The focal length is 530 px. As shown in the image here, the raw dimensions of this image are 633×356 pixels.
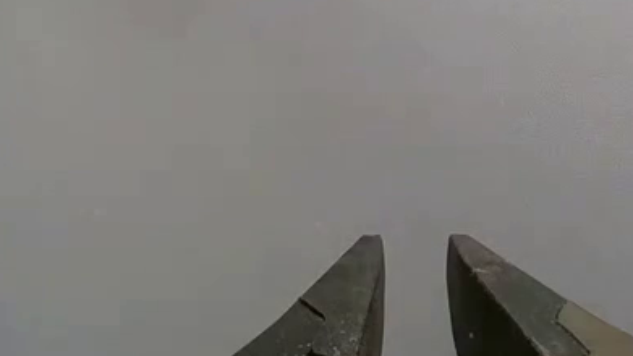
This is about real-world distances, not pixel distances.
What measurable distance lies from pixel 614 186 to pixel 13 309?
0.252 meters

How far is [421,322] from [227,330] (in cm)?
7.3

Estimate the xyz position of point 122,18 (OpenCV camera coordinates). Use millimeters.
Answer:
(-110, -91, 314)

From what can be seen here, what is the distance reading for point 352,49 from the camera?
23.4 centimetres

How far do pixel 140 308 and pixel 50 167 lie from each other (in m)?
0.104

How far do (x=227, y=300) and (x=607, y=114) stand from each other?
6.13 inches

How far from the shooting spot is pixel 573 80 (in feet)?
0.602

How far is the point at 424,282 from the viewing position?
17.5 cm

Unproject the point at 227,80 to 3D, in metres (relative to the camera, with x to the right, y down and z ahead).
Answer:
(-0.041, -0.047, 0.257)

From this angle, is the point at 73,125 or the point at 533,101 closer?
the point at 533,101

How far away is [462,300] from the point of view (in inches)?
3.41

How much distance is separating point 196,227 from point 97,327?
56 millimetres

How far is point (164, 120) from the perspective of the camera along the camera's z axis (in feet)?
0.859

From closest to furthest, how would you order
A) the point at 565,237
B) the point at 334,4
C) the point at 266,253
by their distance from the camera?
the point at 565,237, the point at 266,253, the point at 334,4

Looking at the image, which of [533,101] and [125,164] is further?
[125,164]

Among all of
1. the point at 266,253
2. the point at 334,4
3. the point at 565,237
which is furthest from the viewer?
the point at 334,4

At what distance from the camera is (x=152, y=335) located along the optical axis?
210 millimetres

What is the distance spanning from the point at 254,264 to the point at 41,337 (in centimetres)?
10.1

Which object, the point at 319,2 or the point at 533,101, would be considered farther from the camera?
the point at 319,2

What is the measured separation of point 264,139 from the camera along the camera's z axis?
231 mm

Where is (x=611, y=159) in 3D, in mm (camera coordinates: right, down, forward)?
(100, -6, 166)

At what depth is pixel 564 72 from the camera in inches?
7.35

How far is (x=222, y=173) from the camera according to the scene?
232 millimetres
